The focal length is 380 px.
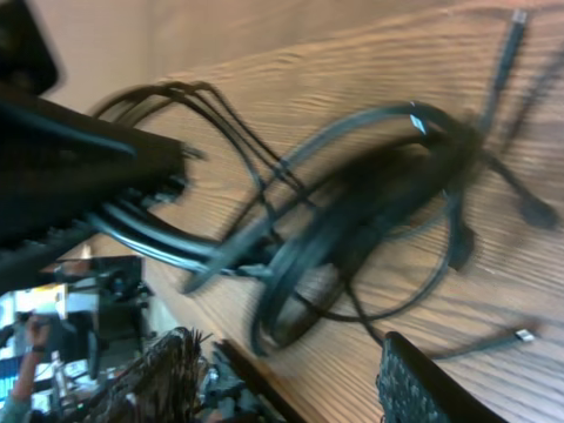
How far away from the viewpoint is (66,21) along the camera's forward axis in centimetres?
70.5

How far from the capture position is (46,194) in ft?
0.33

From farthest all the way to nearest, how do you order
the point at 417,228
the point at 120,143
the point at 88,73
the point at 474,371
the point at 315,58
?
the point at 88,73
the point at 315,58
the point at 417,228
the point at 474,371
the point at 120,143

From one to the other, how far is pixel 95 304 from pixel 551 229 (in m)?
3.71

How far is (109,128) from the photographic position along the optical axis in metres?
0.12

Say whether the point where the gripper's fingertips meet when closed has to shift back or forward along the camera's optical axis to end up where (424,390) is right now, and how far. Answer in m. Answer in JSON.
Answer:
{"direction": "back", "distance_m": 0.030}

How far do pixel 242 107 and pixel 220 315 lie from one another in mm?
285

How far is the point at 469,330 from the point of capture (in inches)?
9.32

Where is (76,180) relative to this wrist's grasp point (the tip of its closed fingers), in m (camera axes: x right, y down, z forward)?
(-0.059, -0.043, 0.011)

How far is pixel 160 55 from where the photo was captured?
0.74m

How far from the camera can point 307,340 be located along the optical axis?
37.5 centimetres

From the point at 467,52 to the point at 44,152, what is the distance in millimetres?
237

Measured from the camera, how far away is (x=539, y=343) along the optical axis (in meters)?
0.20

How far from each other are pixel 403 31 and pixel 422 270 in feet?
0.57

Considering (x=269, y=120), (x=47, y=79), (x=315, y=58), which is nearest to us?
(x=47, y=79)

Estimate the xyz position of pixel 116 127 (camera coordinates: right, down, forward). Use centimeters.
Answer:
(-5.4, -2.8, 12.6)

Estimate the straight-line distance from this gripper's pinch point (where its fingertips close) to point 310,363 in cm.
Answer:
29.9

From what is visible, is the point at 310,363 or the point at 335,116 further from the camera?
the point at 310,363

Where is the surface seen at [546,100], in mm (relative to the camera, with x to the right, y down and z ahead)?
(142, -60, 198)

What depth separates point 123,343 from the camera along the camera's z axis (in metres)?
3.47

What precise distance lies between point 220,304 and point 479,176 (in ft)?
1.32

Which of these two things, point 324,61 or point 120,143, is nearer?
point 120,143

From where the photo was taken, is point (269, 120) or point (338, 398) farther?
point (269, 120)

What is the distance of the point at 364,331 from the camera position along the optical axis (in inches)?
12.26

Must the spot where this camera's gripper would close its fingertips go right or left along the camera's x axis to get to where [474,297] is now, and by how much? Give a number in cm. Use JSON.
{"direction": "right", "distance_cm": 11.8}

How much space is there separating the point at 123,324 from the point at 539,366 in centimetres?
374.6

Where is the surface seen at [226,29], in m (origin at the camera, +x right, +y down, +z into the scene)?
(-0.074, -0.243, 0.509)
